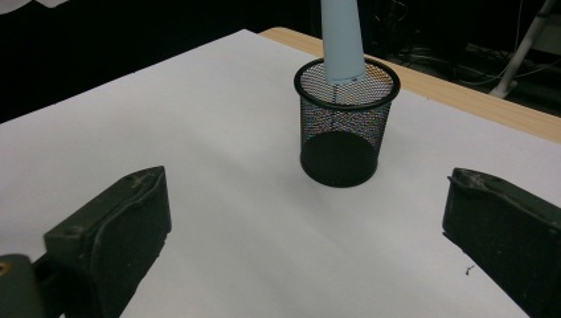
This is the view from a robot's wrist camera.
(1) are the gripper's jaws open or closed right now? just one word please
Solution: open
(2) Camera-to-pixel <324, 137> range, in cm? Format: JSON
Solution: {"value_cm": 25.0}
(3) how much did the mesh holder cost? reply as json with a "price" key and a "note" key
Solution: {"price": null, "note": "can't tell the price from a photo"}
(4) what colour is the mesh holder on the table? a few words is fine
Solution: it's black
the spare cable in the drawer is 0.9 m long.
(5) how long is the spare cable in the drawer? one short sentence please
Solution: the spare cable is 0.9 m long.
